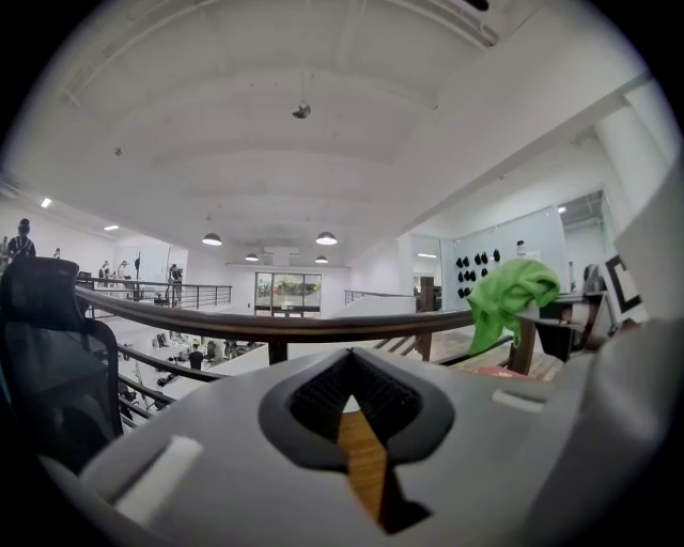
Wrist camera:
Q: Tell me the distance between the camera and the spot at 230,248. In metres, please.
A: 5.41 m
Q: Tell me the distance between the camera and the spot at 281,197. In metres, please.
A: 3.53 m
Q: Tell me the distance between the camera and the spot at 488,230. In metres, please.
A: 2.61 m
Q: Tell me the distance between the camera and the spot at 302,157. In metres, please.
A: 2.55 m
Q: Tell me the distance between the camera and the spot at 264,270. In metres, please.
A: 5.50 m
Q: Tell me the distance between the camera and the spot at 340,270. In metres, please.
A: 5.68 m
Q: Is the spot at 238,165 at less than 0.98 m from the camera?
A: nope
